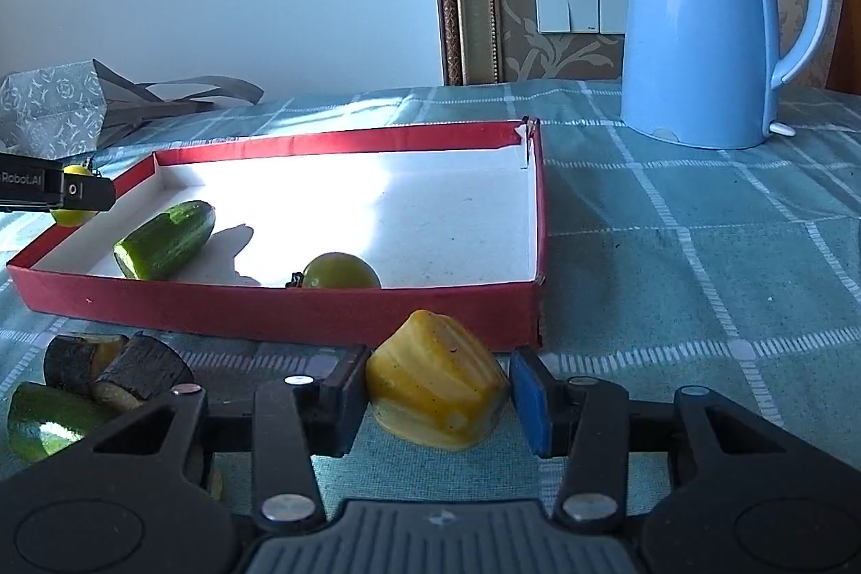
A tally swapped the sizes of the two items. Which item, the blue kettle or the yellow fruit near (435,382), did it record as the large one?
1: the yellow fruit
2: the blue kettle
1
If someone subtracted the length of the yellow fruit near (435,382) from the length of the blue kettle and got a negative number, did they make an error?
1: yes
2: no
1
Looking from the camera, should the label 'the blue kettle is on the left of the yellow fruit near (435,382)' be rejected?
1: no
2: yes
2
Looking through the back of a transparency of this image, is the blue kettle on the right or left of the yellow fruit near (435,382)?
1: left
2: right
1
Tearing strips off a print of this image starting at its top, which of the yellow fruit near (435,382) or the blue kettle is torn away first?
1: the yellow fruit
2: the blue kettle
2
